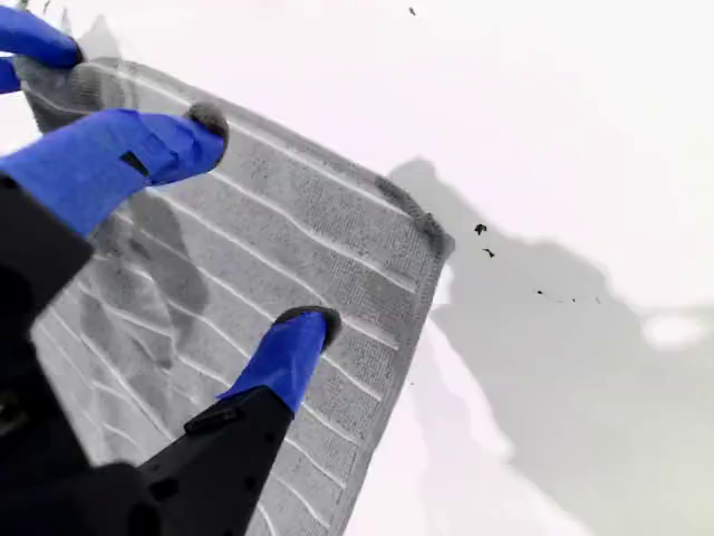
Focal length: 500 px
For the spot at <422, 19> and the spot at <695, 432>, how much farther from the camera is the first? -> 2.1 centimeters
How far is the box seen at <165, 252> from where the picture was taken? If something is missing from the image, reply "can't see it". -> can't see it
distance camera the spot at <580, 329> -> 14.7 centimeters
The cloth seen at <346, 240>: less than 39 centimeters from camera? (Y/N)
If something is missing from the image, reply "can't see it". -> Y
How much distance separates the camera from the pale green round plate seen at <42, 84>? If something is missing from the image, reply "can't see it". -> can't see it
